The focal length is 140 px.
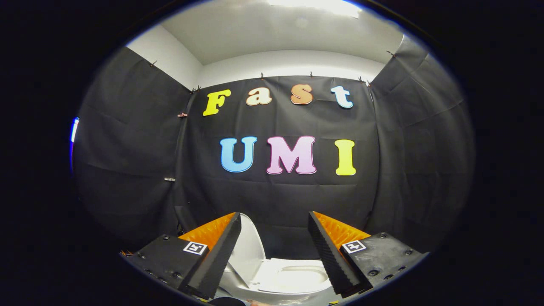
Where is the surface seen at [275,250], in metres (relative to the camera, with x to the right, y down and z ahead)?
(-0.006, 0.802, 0.848)

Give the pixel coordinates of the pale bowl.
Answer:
(304,276)

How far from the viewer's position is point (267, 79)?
125.4cm

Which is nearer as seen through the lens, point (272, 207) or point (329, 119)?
point (272, 207)

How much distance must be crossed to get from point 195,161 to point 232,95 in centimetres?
80.9

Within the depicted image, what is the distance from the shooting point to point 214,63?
1.778m

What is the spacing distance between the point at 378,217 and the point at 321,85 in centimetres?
146.2

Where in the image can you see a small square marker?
[194,248]

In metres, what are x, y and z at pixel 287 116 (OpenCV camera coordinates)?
(0.093, -0.387, 1.073)

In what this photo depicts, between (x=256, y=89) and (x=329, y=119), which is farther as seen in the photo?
(x=256, y=89)

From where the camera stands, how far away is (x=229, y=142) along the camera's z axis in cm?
106.3

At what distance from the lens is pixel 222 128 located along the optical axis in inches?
43.88

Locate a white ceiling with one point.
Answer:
[276, 34]

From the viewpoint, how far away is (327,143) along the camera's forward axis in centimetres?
96.8

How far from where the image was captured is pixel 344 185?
0.882m

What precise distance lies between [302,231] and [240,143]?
2.888ft

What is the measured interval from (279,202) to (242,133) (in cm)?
66.3

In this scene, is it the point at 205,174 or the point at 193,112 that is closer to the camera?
the point at 205,174

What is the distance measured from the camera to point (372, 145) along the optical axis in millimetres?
934

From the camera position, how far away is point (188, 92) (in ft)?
4.183
